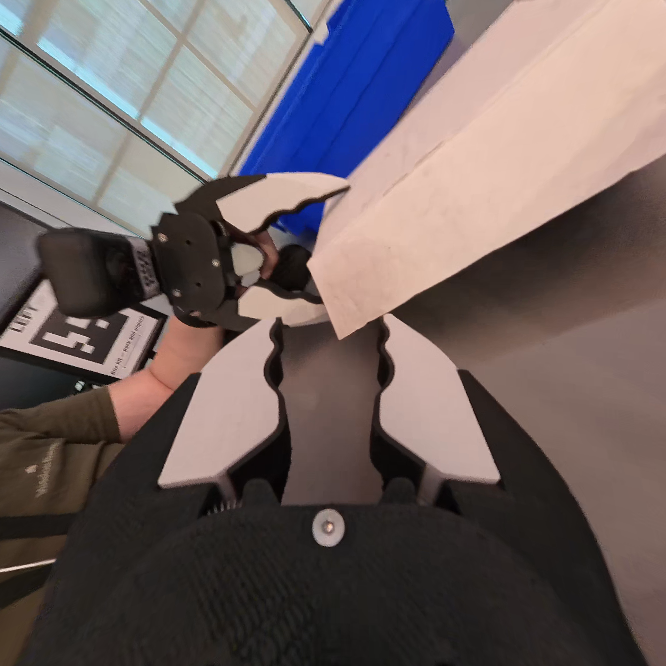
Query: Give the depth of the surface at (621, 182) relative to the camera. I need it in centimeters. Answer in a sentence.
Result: Seen from the camera, the surface at (621, 182) lies at a depth of 12.4 centimeters.
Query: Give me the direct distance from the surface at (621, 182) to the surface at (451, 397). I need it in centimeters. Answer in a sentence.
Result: The surface at (621, 182) and the surface at (451, 397) are 13.3 centimeters apart.
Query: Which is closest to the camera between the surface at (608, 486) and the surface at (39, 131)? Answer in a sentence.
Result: Comparing the surface at (608, 486) with the surface at (39, 131), the nearer to the camera is the surface at (608, 486).
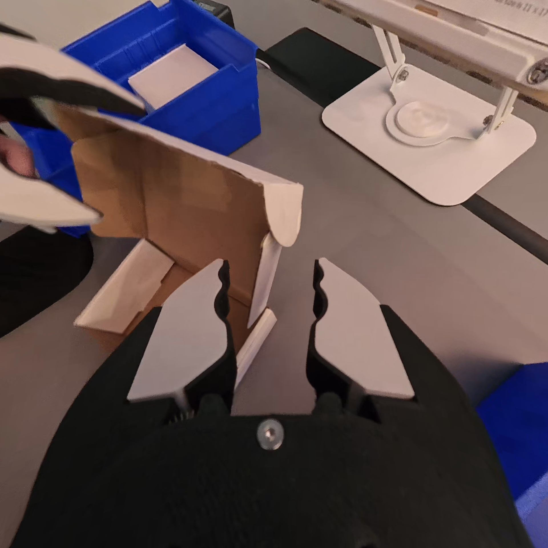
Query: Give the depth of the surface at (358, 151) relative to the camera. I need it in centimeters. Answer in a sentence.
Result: Seen from the camera, the surface at (358, 151) lies at a depth of 30.6 centimeters.
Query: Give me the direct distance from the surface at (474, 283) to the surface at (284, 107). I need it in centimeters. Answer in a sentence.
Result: The surface at (474, 283) and the surface at (284, 107) are 34.7 centimeters apart.
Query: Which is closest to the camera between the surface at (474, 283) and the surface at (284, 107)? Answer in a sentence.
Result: Comparing the surface at (474, 283) with the surface at (284, 107), the nearer to the camera is the surface at (474, 283).
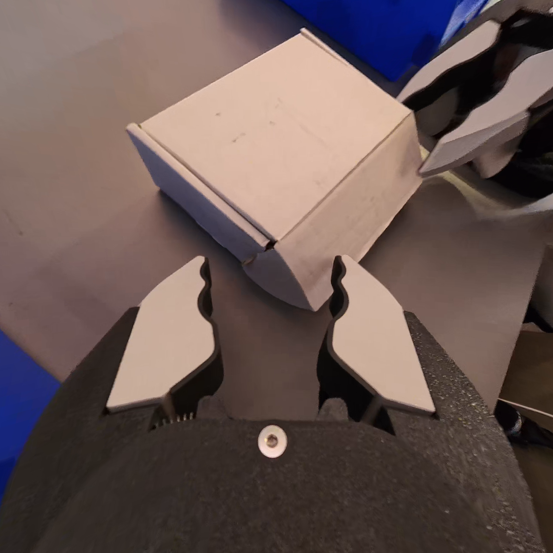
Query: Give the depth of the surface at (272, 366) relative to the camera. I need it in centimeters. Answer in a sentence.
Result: Seen from the camera, the surface at (272, 366) lies at a depth of 15.9 centimeters.
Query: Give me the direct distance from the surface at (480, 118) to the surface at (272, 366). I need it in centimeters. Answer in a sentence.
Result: The surface at (480, 118) and the surface at (272, 366) are 20.3 centimeters apart.
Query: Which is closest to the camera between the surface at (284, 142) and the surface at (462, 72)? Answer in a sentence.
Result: Comparing the surface at (284, 142) with the surface at (462, 72), the nearer to the camera is the surface at (284, 142).
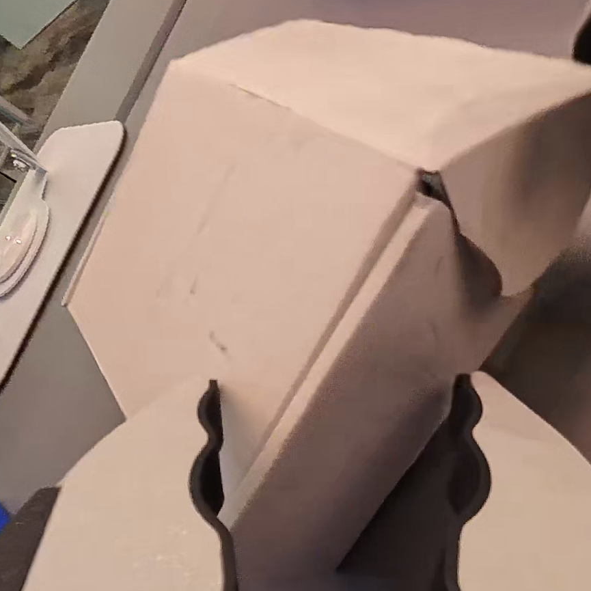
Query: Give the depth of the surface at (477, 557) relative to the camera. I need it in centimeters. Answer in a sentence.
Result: Seen from the camera, the surface at (477, 557) lies at a depth of 7.0 centimeters.
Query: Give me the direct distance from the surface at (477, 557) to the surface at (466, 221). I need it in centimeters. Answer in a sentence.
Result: The surface at (477, 557) and the surface at (466, 221) are 6.9 centimeters apart.
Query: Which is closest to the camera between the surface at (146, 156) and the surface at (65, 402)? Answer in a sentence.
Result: Comparing the surface at (146, 156) with the surface at (65, 402), the nearer to the camera is the surface at (146, 156).
